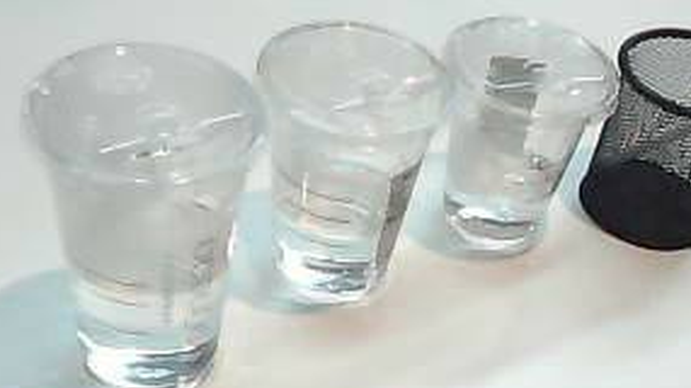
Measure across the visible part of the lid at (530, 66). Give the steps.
Physical size ≈ 9.4 cm
Edges: (448, 38), (615, 97)
Size in the image = √((615 − 448)² + (97 − 38)²) = 177 px
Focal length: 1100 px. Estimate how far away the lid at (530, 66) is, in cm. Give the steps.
Distance from the camera = focal length × physical size ÷ size in the image = 1100 × 9.4 ÷ 177 = 58.4 cm
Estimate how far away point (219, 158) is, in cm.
43.0
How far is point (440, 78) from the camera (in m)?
0.534
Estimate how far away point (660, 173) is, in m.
0.636
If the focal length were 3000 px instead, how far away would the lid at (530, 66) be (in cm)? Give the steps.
Distance from the camera = focal length × physical size ÷ size in the image = 3000 × 9.4 ÷ 177 = 159.3 cm
